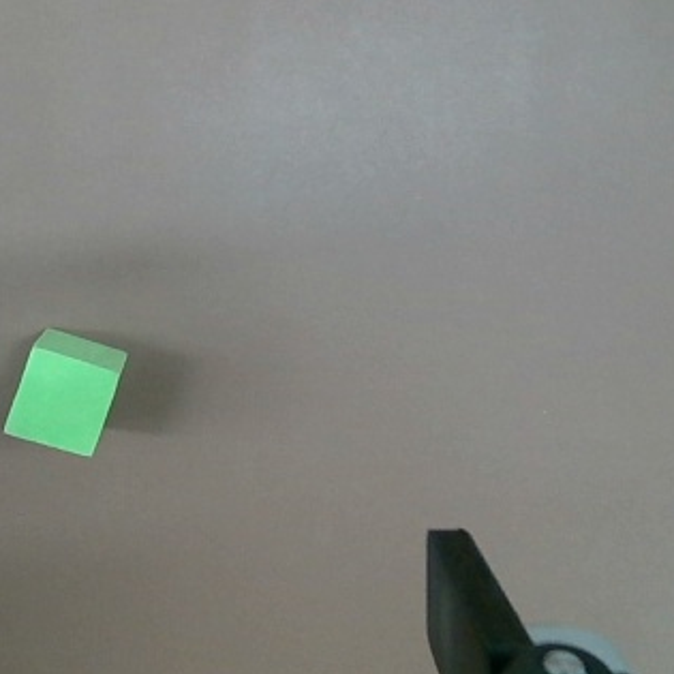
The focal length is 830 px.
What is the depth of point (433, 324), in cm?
59.2
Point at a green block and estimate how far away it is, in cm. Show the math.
Pixel: (71, 375)
Endpoints: (48, 443), (83, 339)
Span in pixels = √((83 − 48)² + (443 − 339)²) = 110 px
True span ≈ 7.1 cm
Depth = focal length × true span ÷ span in pixels = 830 × 7.1 ÷ 110 = 53.6 cm
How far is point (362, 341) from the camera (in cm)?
59.2
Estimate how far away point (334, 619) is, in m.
0.612
